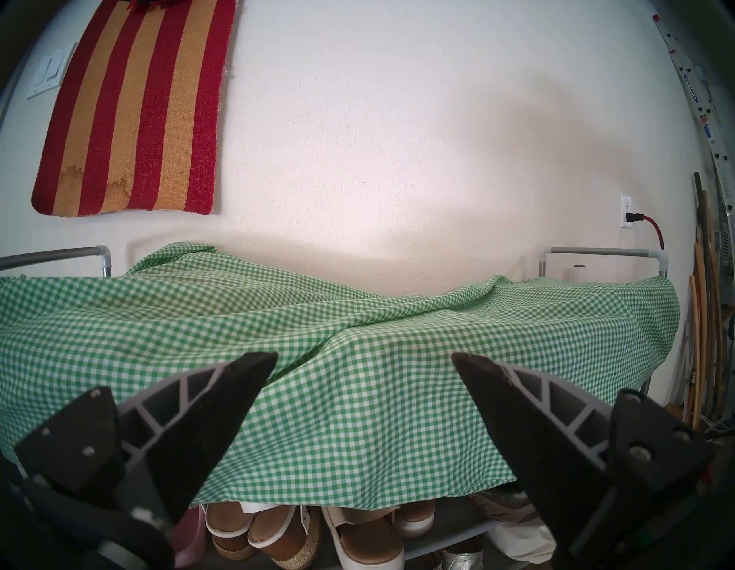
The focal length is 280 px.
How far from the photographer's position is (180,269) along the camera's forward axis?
30.9 cm

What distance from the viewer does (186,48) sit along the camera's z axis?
1.321 feet

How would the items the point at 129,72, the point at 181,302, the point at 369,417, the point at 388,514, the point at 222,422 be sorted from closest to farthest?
the point at 222,422 < the point at 369,417 < the point at 181,302 < the point at 388,514 < the point at 129,72

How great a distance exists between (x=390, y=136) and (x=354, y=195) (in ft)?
0.461

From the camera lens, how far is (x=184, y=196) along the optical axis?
429 millimetres

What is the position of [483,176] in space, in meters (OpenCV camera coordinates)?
(0.261, -0.236, 0.594)

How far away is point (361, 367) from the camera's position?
187 millimetres

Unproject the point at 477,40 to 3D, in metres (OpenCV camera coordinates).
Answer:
(0.269, -0.579, 0.566)

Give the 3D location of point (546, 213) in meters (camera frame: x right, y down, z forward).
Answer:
(0.453, -0.175, 0.654)

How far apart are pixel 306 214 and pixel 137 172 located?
0.300 m

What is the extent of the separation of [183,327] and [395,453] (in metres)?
0.175

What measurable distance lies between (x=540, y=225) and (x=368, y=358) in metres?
0.661

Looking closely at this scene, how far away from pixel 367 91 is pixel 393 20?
0.647 ft

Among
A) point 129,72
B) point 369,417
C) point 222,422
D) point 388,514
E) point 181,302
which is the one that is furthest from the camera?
point 129,72

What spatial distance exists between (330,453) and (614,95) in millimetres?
1279

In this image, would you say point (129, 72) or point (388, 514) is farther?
point (129, 72)

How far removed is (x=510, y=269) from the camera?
63.3 cm

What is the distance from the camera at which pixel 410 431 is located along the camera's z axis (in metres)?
0.202

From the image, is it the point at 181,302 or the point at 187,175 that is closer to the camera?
the point at 181,302

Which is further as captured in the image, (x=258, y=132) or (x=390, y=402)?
(x=258, y=132)

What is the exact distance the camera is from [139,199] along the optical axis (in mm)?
409

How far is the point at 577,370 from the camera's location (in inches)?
9.24

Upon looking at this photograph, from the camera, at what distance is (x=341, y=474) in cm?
18.0
